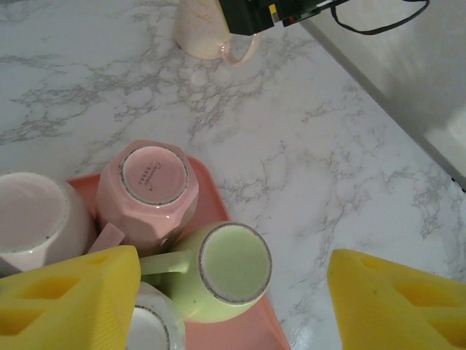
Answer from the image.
To find the green mug at (220, 264) in the image after spotting the pink mug at (148, 191), should I look left or right?
Right

If the photo were mistakenly rotated 180 degrees and then flipped left-to-right, which side of centre would the pink mug at (148, 191) be on, right or left?
Left

